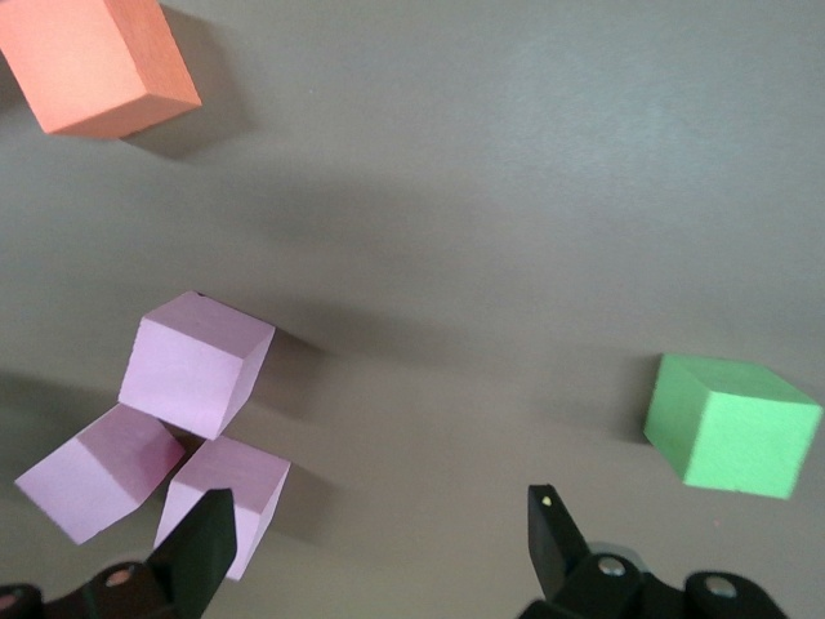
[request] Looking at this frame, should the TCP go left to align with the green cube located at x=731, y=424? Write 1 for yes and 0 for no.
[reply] 0
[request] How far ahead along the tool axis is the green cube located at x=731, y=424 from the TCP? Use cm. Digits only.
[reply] 10.6
